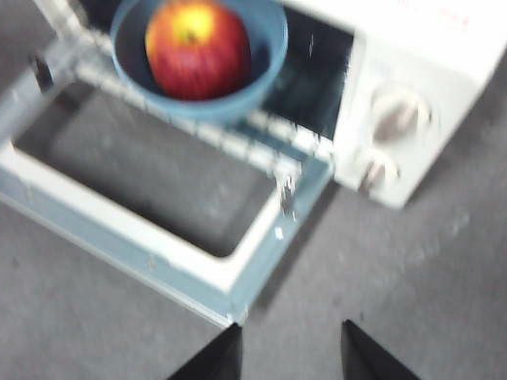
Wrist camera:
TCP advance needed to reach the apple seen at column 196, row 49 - 0.22m
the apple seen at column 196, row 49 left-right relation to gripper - Left
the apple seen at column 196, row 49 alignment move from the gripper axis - 0.06m to the left / 0.08m up
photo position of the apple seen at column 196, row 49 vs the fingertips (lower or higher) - Higher
